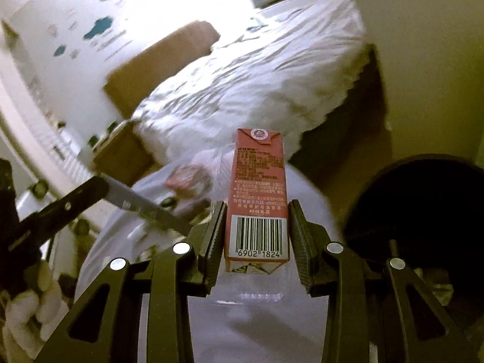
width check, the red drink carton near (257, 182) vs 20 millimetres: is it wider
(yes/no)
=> Yes.
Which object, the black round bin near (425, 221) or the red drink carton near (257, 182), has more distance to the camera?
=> black round bin
